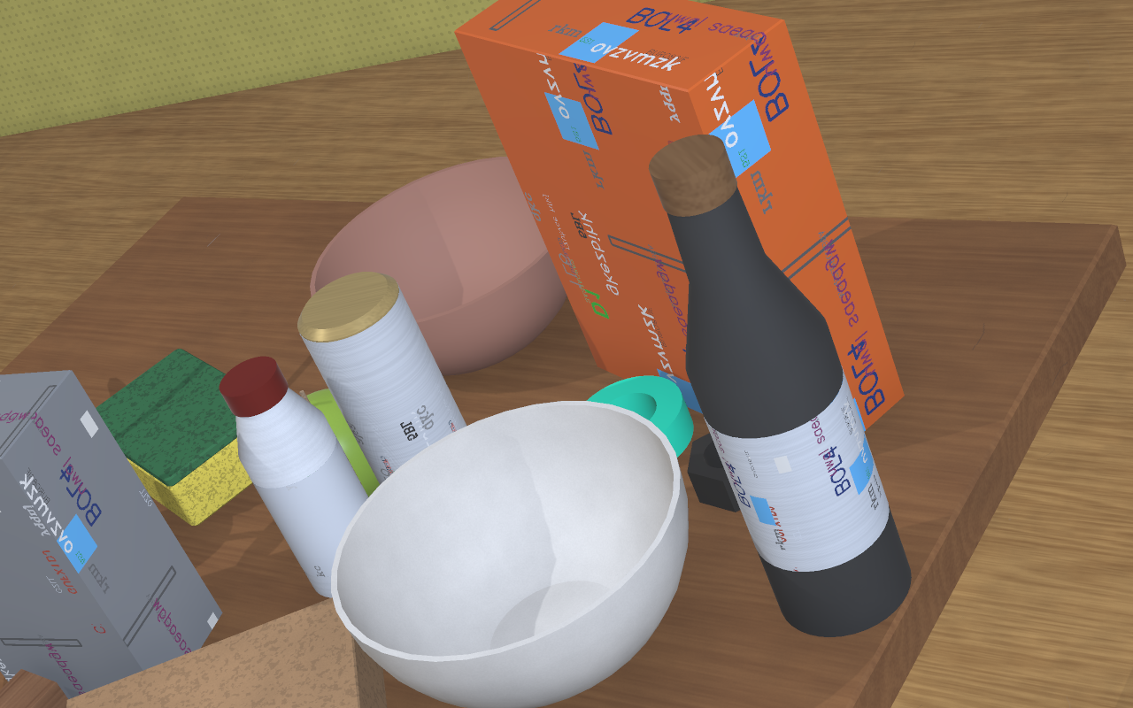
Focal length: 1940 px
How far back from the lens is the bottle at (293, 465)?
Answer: 0.930 meters
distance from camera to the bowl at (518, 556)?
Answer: 0.934 meters
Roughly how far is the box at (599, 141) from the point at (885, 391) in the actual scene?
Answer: 0.186 meters
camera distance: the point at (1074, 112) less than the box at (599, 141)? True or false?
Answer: false
